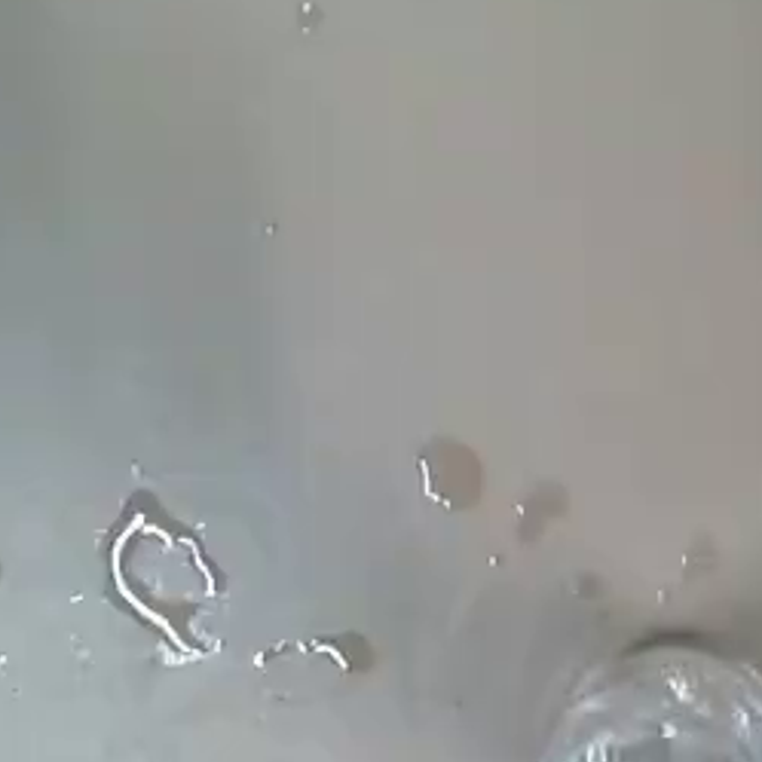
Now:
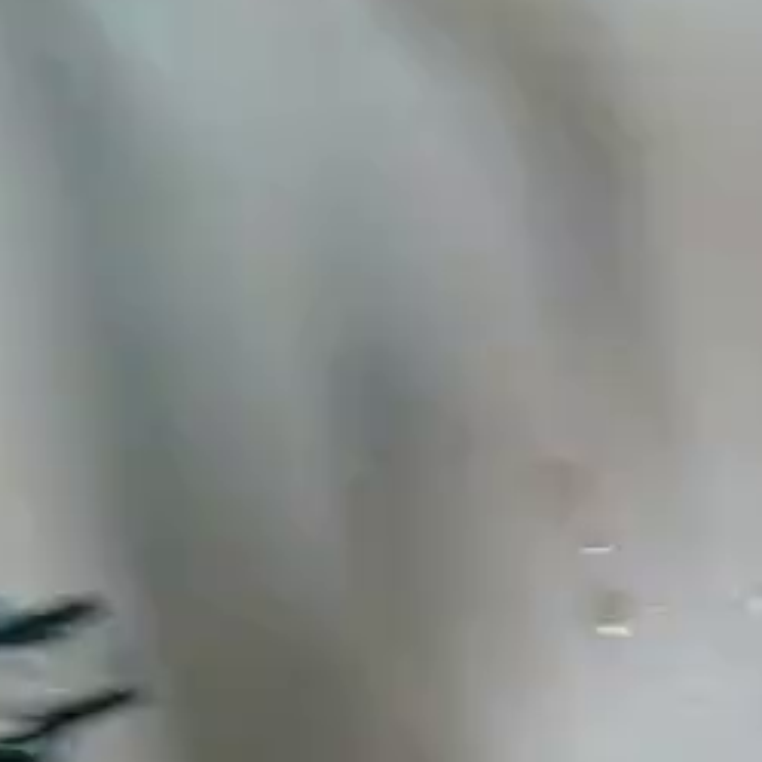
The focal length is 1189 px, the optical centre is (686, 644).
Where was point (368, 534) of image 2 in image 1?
out of view
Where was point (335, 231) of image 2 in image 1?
out of view
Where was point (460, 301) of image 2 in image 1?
out of view
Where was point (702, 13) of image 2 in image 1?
out of view
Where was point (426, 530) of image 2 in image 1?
out of view
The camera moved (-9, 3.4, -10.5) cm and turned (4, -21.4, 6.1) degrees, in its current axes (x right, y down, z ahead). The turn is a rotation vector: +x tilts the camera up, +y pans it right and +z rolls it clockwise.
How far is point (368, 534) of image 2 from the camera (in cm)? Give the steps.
In image 1: out of view, so can't triangulate
Depth ≈ 50.0 cm
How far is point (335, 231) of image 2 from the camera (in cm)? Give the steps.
In image 1: out of view, so can't triangulate
Depth ≈ 47.7 cm
